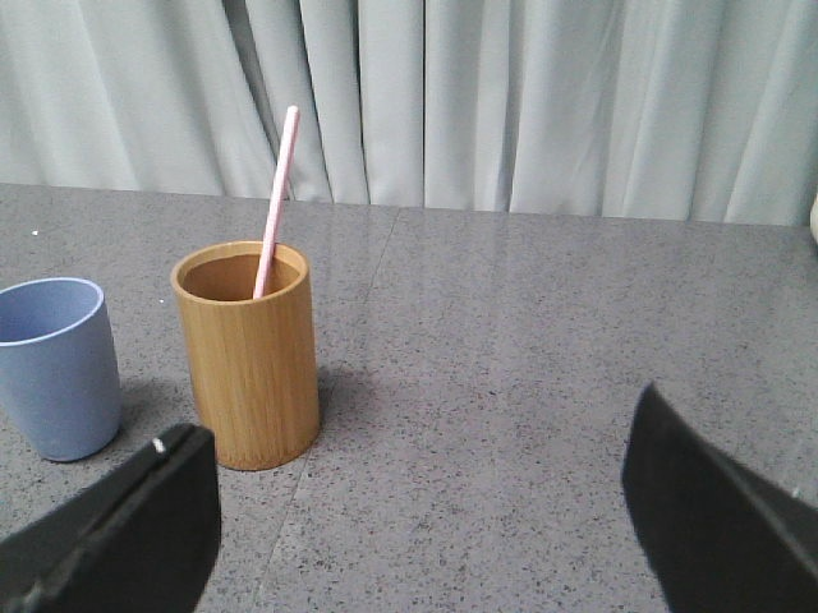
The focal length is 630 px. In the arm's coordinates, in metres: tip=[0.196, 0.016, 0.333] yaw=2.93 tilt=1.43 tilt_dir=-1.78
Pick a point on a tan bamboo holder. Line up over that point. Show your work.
Tan bamboo holder: pixel (251, 348)
Where the gripper would land: below the image
Gap right in the image ≈ -0.098 m
Gap up in the image ≈ 0.220 m
Image right, in the arm's axes = (cos(yaw), sin(yaw)) = (cos(2.93), sin(2.93)) = (-0.978, 0.210)
Image up, in the arm's axes = (-sin(yaw), cos(yaw)) = (-0.210, -0.978)
Move = gap right × image right + gap up × image up = -0.098 × (-0.978, 0.210) + 0.220 × (-0.210, -0.978) = (0.050, -0.236) m
Goal = tip + move = (0.196, 0.016) + (0.050, -0.236) = (0.246, -0.220) m
Length of the move = √(0.050² + (-0.236)²) = 0.241 m
Lined up to begin with (within 0.02 m)? 0.241 ≥ 0.02, so no
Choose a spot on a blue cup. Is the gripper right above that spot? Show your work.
Blue cup: pixel (60, 399)
Where the gripper would land: below the image
Gap right in the image ≈ -0.221 m
Gap up in the image ≈ 0.223 m
Image right, in the arm's axes = (cos(yaw), sin(yaw)) = (cos(2.93), sin(2.93)) = (-0.978, 0.210)
Image up, in the arm's axes = (-sin(yaw), cos(yaw)) = (-0.210, -0.978)
Move = gap right × image right + gap up × image up = -0.221 × (-0.978, 0.210) + 0.223 × (-0.210, -0.978) = (0.169, -0.265) m
Goal = tip + move = (0.196, 0.016) + (0.169, -0.265) = (0.365, -0.249) m
Length of the move = √(0.169² + (-0.265)²) = 0.314 m
Lined up (within 0.02 m)? 0.314 ≥ 0.02, so no
